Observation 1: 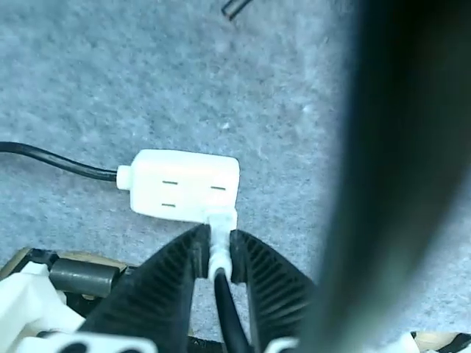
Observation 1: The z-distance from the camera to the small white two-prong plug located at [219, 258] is 12 cm.
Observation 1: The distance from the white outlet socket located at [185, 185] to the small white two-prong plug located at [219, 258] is 5 cm.
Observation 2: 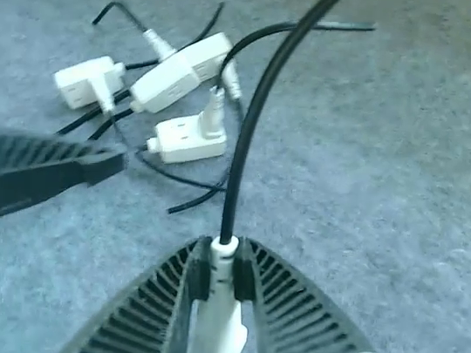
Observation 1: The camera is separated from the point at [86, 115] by 15 cm.
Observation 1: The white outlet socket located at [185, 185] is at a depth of 15 cm.
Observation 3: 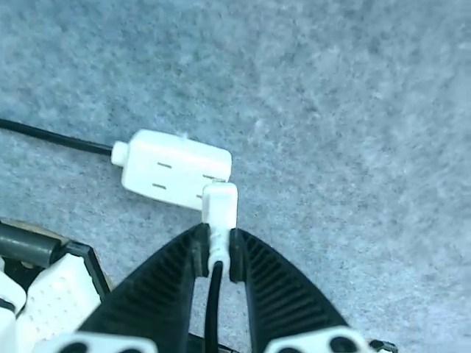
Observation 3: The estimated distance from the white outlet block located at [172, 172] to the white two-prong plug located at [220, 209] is 4 cm.
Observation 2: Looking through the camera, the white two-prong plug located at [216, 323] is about 13 cm away.
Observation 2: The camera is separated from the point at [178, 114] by 33 cm.
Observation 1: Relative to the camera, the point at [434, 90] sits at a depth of 15 cm.
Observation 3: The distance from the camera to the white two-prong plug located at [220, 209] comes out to 13 cm.
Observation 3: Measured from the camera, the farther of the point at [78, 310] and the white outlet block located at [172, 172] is the point at [78, 310].
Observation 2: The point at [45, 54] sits 39 cm from the camera.
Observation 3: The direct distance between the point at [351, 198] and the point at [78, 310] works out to 18 cm.
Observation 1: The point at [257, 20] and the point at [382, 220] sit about 12 cm from each other.
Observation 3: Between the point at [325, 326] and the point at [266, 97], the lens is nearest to the point at [325, 326].
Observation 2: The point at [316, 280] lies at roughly 25 cm from the camera.
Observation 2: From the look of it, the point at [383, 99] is 32 cm from the camera.
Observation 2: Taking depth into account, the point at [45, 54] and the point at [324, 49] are 27 cm apart.
